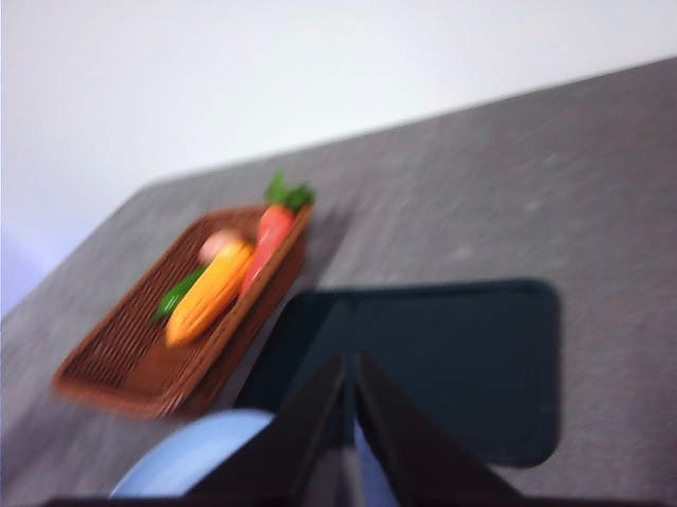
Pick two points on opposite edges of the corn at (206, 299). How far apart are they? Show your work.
Physical span ≈ 14.0 cm
Endpoints: (169, 347), (250, 245)
Span in pixels = sqrt((250 - 169)^2 + (347 - 245)^2) = 130 px
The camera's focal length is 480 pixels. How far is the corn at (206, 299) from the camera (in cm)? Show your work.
Distance from the camera = focal length * physical span / span in pixels = 480 * 14.0 / 130 = 51.7 cm
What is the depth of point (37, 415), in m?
0.556
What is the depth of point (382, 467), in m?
0.079
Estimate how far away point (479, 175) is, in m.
0.565
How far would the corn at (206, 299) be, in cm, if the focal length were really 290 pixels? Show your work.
Distance from the camera = focal length * physical span / span in pixels = 290 * 14.0 / 130 = 31.2 cm
